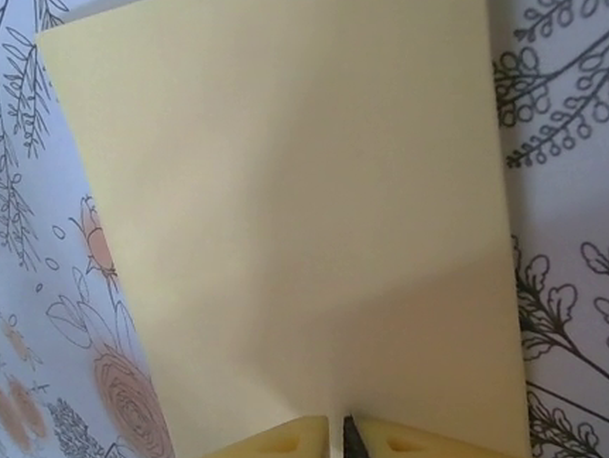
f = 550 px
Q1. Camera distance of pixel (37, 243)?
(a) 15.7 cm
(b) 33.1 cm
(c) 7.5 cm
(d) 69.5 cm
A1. (a) 15.7 cm

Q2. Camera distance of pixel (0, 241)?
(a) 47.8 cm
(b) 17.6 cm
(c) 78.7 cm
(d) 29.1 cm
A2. (b) 17.6 cm

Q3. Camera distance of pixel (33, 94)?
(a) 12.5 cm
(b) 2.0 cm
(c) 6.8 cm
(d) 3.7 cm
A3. (a) 12.5 cm

